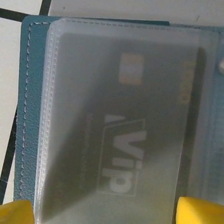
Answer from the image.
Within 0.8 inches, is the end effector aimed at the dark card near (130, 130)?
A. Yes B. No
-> B
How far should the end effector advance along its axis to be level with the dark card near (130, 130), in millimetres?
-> 9 millimetres
